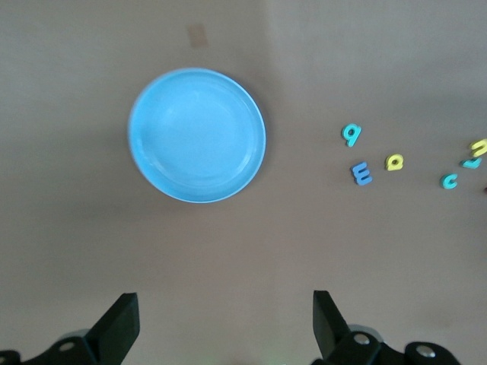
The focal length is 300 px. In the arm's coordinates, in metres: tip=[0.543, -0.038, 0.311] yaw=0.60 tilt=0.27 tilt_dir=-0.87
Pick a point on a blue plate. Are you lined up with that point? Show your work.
Blue plate: at (196, 136)
Going straight down, the gripper lands at: (232, 154)
Offset right in the image ≈ -0.055 m
Offset up in the image ≈ 0.030 m
Image right, in the arm's axes = (cos(yaw), sin(yaw)) = (cos(0.60), sin(0.60)) = (0.825, 0.565)
Image up, in the arm's axes = (-sin(yaw), cos(yaw)) = (-0.565, 0.825)
Move = offset right × image right + offset up × image up = -0.055 × (0.825, 0.565) + 0.030 × (-0.565, 0.825) = (-0.062, -0.006) m
New position = tip + move = (0.543, -0.038) + (-0.062, -0.006) = (0.481, -0.044) m
Distance to move = √((-0.062)² + (-0.006)²) = 0.062 m
Lined up (within 0.02 m)? 0.062 ≥ 0.02, so no
